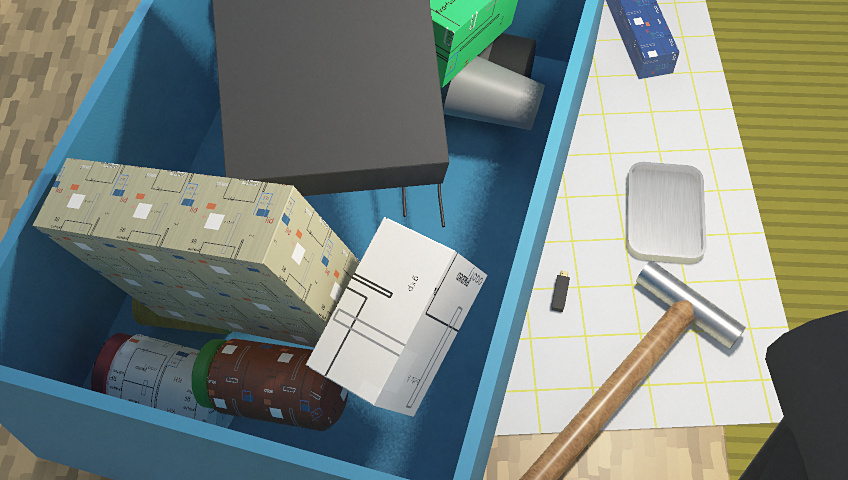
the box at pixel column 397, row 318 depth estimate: 0.733 metres
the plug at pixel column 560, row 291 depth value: 0.984 metres
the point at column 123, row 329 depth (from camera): 0.975 metres
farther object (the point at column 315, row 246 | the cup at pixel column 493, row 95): the cup at pixel column 493, row 95
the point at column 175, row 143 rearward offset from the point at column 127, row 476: 0.148 metres
